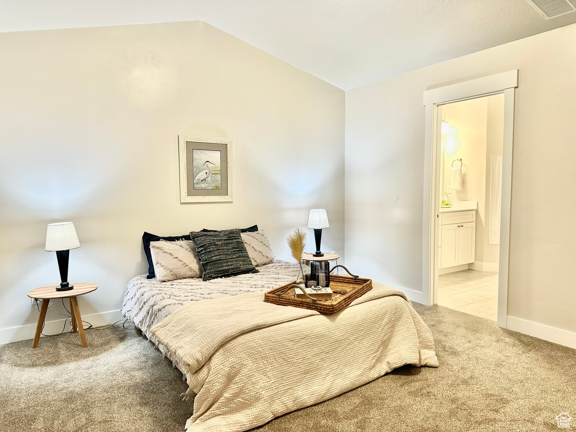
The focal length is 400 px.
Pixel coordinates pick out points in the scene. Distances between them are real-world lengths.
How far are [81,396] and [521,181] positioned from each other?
11.5 feet

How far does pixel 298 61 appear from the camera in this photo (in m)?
4.41

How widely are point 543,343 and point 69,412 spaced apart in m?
3.30

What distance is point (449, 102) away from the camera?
3.76 metres

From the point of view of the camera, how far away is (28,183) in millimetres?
3197

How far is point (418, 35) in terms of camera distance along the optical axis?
3.46 m

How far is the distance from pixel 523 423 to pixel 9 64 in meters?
4.20

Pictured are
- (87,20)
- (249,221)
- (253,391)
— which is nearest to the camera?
(253,391)

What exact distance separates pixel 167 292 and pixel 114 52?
2.18 meters

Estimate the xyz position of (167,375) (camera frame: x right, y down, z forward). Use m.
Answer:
(-0.80, 1.05, 2.61)

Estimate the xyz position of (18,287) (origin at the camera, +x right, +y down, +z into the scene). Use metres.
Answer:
(-2.20, 0.58, 3.22)

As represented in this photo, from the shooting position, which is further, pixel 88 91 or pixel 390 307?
pixel 88 91

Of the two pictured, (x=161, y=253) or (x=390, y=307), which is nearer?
(x=390, y=307)

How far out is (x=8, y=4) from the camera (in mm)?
2627

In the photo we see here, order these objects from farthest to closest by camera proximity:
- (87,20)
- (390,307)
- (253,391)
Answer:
1. (87,20)
2. (390,307)
3. (253,391)

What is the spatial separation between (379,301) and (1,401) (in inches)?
92.1

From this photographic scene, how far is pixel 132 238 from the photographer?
3.67m

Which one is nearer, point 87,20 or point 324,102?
point 87,20

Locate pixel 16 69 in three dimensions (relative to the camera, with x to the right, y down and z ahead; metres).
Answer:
(-2.14, -1.15, 3.12)

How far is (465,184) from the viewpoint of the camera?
5770 millimetres

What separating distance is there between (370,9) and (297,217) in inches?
90.6

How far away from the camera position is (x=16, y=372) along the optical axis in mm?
2656

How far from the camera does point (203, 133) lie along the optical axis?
3.98 meters
